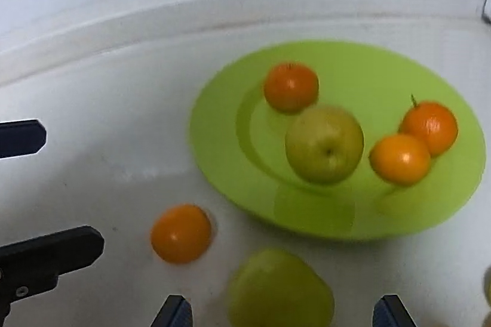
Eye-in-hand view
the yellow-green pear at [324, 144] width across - 5 cm
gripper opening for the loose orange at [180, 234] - 4 cm
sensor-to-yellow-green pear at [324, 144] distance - 21 cm
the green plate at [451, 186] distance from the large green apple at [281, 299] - 14 cm
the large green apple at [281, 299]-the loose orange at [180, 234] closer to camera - The large green apple
